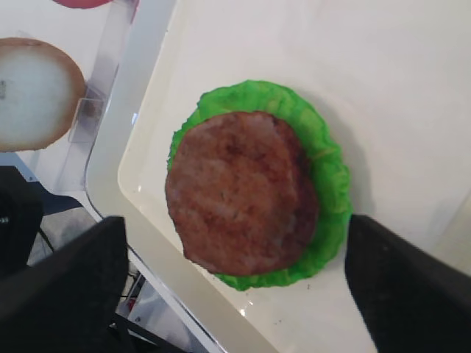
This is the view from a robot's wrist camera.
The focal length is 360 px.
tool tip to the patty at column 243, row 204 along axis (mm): 49
